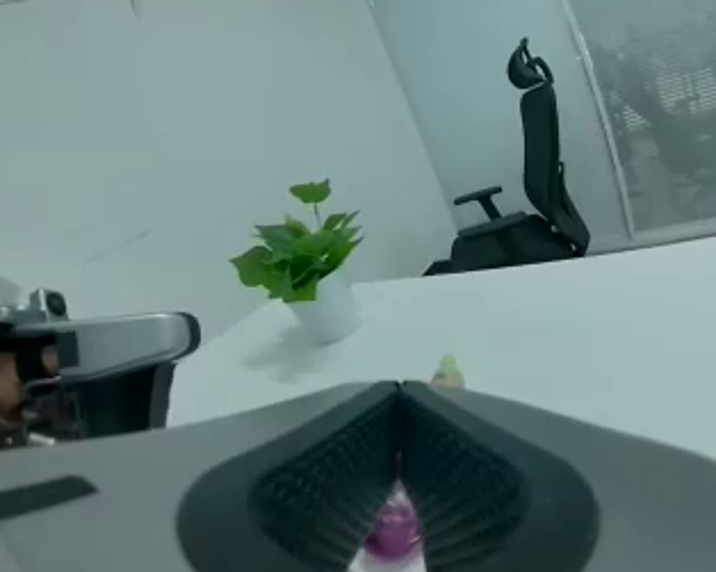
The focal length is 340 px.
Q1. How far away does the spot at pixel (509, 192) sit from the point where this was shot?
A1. I'd say 192.3 centimetres.

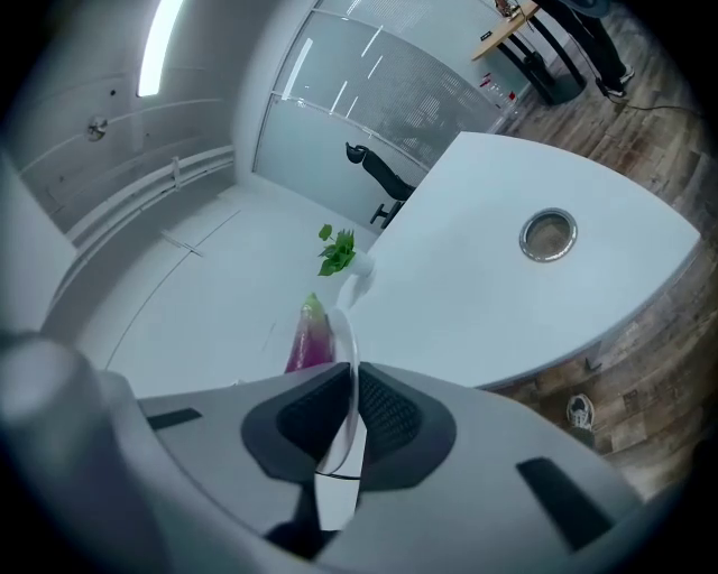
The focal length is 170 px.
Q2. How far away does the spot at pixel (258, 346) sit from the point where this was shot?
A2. I'd say 119.2 centimetres.

